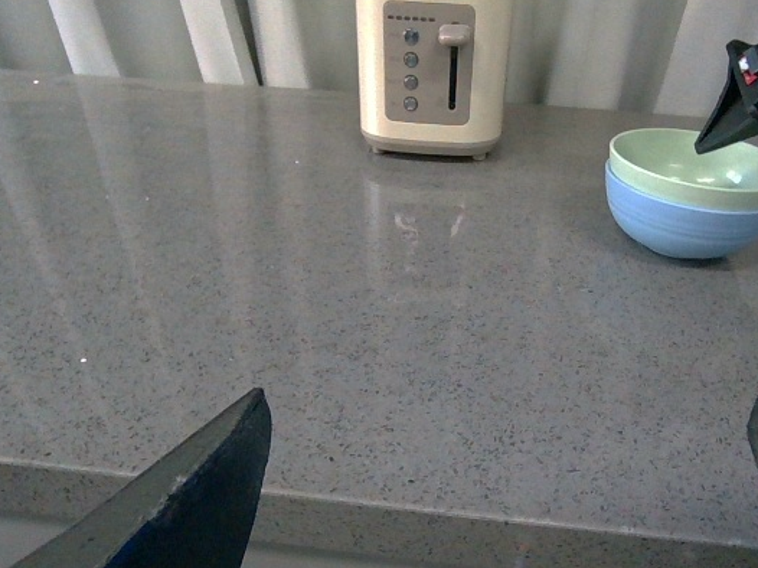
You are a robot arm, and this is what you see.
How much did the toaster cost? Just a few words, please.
Can't tell from the photo.
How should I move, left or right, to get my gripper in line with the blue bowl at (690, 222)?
The answer is right.
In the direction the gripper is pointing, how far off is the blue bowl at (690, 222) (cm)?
The blue bowl at (690, 222) is 29.5 centimetres ahead.
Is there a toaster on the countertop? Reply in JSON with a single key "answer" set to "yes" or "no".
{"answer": "yes"}
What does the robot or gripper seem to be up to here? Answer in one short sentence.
It seems to be stacking or unstacking bowls on a counter.
